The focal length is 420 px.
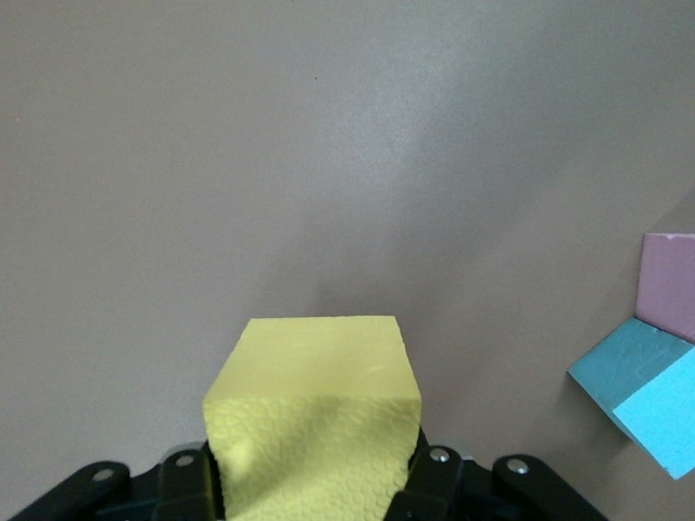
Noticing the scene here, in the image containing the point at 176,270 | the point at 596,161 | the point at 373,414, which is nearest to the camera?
the point at 373,414

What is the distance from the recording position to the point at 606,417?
304mm

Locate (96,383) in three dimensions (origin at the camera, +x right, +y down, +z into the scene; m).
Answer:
(-0.197, 0.094, 0.323)

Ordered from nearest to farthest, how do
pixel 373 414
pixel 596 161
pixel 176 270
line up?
1. pixel 373 414
2. pixel 596 161
3. pixel 176 270

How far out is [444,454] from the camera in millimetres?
113

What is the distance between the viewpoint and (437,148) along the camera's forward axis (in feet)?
0.929

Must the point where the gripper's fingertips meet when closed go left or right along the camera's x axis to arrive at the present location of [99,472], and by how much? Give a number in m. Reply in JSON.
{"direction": "left", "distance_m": 0.052}

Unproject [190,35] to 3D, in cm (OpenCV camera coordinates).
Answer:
(-10.8, -15.4, 28.3)

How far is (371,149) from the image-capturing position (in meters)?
0.286

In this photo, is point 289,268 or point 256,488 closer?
point 256,488

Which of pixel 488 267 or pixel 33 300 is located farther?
pixel 33 300

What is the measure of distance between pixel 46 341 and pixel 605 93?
43.8 centimetres

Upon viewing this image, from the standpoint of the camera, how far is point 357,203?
291 mm

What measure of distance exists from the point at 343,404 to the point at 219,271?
215mm

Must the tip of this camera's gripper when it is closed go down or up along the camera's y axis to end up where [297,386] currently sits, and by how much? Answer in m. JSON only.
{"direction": "up", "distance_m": 0.025}

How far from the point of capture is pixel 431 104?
280 mm

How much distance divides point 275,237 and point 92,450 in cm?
22.8

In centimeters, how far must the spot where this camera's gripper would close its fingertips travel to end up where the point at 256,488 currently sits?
4.9

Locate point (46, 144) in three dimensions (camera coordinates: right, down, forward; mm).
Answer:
(-218, -85, 299)

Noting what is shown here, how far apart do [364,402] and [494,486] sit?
0.129 ft

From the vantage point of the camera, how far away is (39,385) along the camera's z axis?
326 millimetres

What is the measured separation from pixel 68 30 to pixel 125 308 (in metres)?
0.198

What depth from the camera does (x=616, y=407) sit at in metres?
0.244

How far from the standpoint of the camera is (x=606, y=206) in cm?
28.2

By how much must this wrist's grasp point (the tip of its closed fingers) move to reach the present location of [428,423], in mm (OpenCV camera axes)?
(69, 60, 147)

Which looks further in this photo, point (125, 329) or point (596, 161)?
point (125, 329)

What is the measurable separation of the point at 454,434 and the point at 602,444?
108 mm
